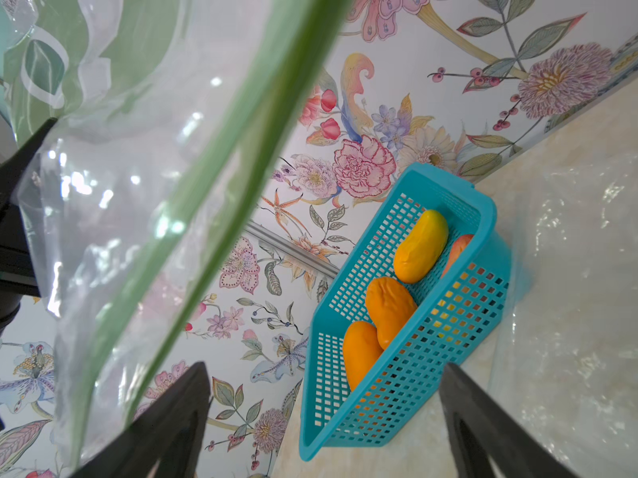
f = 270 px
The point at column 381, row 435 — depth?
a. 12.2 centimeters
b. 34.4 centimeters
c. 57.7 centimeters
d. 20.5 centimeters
b. 34.4 centimeters
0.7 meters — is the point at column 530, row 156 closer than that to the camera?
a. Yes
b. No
a. Yes
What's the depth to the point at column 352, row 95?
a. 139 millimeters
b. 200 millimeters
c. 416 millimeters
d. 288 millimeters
c. 416 millimeters
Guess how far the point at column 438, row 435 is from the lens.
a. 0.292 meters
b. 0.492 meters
a. 0.292 meters
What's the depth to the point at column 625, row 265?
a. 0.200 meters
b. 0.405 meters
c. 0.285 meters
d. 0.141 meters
a. 0.200 meters
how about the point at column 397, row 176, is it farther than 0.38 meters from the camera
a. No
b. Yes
b. Yes
